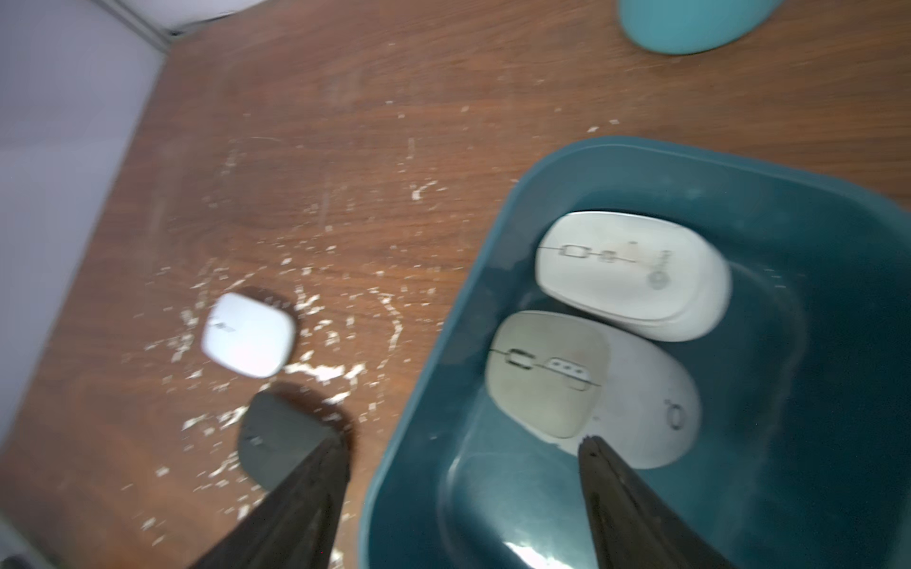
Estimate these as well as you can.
* **the smooth white mouse at pixel (580, 380) distance (gripper tips):** 8 cm
